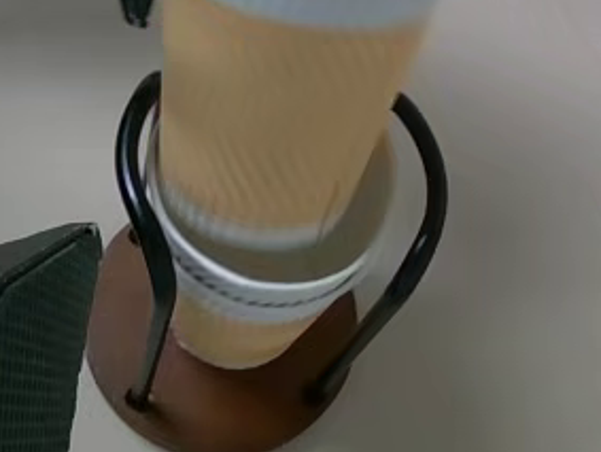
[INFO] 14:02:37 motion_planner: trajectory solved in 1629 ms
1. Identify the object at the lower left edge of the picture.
A dark, ridged gripper finger
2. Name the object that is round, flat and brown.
The base of a holder
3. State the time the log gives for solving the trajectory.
The trajectory was solved in 1629 ms.
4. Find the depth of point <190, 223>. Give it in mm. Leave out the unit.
223
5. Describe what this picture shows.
A tan and white paper cup is partly inside another one, which sits in a holder with black curved bars and a round brown base.
